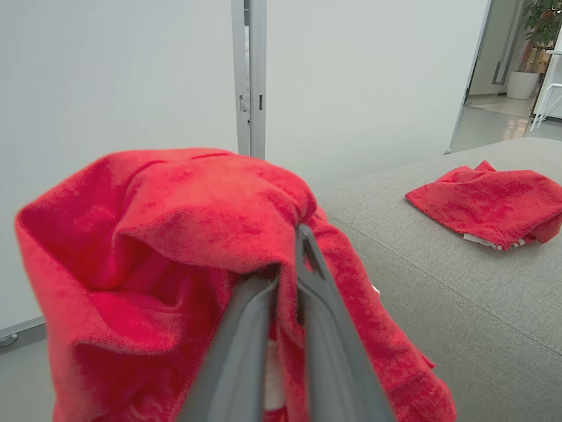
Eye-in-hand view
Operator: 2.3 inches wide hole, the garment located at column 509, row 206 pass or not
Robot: No.
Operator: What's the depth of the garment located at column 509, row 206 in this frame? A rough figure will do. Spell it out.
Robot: Seventeen inches.
